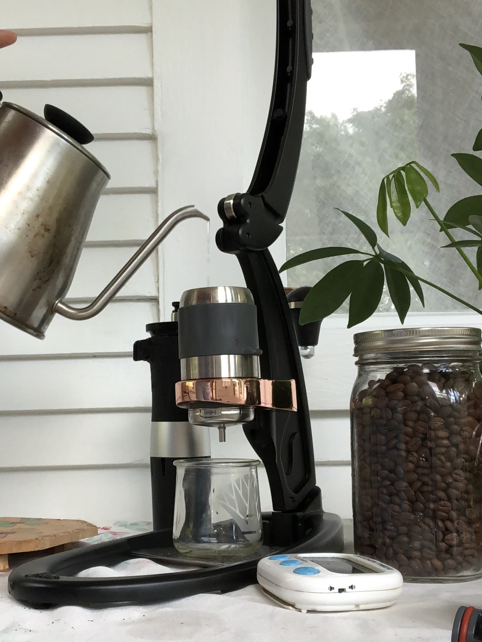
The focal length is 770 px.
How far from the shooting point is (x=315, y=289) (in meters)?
0.83

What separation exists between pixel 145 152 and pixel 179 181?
0.26 feet

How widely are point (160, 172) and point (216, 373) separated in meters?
0.68

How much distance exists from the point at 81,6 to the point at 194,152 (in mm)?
309

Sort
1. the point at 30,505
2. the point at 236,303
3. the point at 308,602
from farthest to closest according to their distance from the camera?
the point at 30,505 > the point at 236,303 > the point at 308,602

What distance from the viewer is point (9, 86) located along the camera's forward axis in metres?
1.29

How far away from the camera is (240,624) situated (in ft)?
1.78

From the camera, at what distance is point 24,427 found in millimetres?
1253

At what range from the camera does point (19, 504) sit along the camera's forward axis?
1237 millimetres

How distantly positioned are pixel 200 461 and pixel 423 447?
0.69 feet

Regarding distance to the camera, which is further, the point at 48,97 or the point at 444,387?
the point at 48,97

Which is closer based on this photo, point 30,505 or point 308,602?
point 308,602

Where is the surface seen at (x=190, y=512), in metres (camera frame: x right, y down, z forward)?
(-0.05, 0.19, 0.75)

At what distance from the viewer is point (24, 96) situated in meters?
1.30

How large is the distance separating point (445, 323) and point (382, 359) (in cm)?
61

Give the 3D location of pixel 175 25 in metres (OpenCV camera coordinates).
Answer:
(-0.11, -0.49, 1.30)

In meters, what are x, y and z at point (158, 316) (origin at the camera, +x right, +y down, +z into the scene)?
(-0.14, -0.01, 1.26)

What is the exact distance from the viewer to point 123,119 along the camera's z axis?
4.27ft

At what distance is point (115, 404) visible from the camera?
4.12ft

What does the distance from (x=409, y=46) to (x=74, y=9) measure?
58 centimetres

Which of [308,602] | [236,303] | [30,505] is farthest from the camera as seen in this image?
[30,505]

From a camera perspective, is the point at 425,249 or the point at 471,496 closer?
the point at 471,496

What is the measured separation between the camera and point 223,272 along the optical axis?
1274mm
